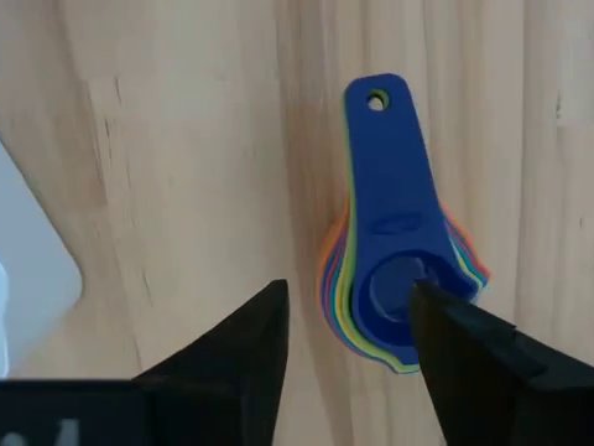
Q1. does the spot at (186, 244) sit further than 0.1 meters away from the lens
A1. yes

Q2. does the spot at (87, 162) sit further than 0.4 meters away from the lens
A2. no

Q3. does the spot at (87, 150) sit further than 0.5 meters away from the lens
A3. no

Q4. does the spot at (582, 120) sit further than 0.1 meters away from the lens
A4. yes

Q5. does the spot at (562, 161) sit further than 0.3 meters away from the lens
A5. no

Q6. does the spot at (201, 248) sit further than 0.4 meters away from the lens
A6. no

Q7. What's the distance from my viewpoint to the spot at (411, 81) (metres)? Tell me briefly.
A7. Roughly 0.229 meters from the viewpoint.

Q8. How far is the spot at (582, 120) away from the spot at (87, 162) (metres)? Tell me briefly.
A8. ~0.296 meters

